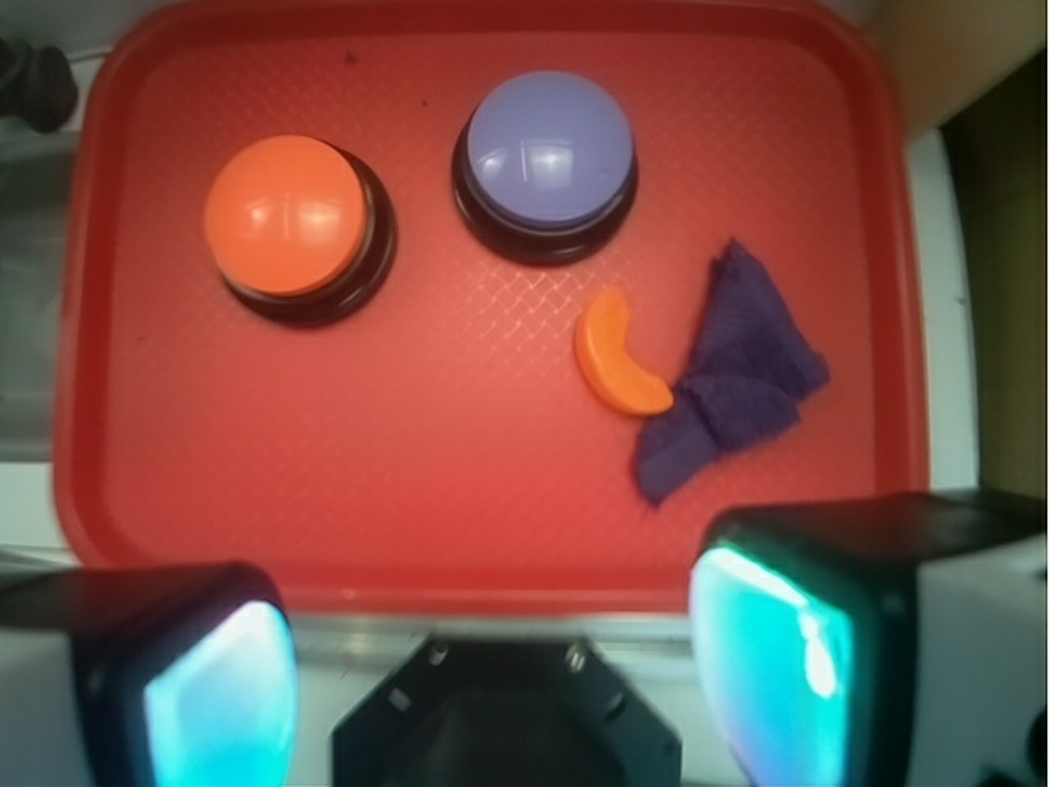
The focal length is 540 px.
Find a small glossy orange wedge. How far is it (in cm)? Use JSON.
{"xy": [618, 356], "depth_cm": 23.9}
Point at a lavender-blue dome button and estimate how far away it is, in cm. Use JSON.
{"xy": [544, 154], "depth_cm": 22.4}
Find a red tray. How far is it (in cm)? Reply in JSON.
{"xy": [443, 494], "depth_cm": 25.0}
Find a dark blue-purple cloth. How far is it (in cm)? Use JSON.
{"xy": [730, 379], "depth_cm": 23.2}
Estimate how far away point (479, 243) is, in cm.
25.7
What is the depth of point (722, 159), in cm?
26.1
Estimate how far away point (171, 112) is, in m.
0.264
